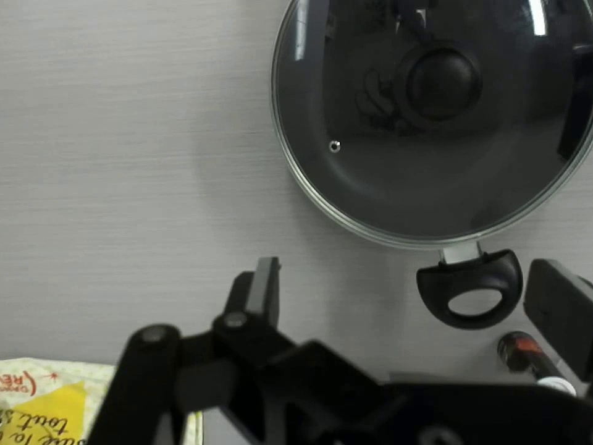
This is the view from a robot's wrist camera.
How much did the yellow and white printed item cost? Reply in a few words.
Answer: Can't tell from the photo.
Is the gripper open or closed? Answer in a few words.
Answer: It is open.
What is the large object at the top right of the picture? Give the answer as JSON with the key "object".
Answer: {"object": "pan with a glass lid"}
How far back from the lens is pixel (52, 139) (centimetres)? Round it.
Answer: 52 cm
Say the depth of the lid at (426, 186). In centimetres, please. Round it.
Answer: 43 cm
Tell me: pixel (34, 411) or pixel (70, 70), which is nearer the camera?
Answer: pixel (70, 70)
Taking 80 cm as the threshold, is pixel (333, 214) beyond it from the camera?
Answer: nope
